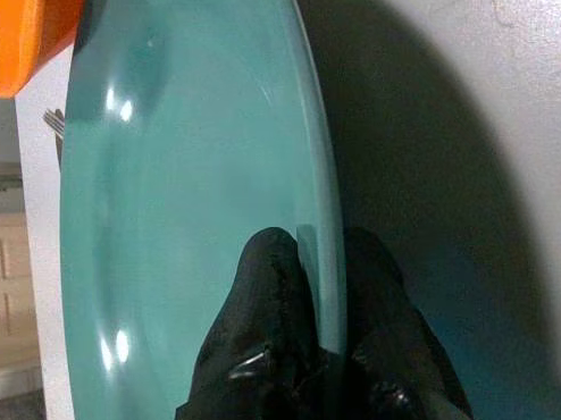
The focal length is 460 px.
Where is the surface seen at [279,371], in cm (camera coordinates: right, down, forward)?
(0.0, 2.1, 6.2)

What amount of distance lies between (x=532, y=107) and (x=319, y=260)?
0.179ft

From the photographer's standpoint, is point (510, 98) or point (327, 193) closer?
point (327, 193)

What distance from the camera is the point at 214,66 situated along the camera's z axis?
5.17 inches

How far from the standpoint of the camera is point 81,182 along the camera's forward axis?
212mm

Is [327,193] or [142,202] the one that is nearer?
[327,193]

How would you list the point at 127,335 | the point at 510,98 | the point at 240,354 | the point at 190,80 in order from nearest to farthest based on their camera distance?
the point at 240,354
the point at 510,98
the point at 190,80
the point at 127,335

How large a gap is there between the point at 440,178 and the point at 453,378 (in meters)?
0.052

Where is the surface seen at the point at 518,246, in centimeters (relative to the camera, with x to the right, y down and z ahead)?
(4.8, 0.7, 9.3)

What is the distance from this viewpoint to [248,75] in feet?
0.381

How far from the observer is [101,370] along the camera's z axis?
20.8 centimetres

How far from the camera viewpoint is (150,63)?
0.536 feet

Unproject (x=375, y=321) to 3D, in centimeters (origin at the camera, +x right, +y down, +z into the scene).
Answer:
(1.3, 1.6, 6.6)

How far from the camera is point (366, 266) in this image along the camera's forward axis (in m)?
0.075

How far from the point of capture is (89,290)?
0.218m

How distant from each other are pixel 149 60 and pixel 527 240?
13.4 centimetres

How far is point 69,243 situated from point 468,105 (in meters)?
0.190

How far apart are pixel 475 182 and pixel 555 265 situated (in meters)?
0.022

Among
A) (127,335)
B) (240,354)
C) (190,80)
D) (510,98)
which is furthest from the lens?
(127,335)

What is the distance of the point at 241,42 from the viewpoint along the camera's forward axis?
0.370 ft

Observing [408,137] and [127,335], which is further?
[127,335]

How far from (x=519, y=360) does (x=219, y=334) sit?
6.4 centimetres

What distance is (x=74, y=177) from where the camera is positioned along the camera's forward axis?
21.2cm
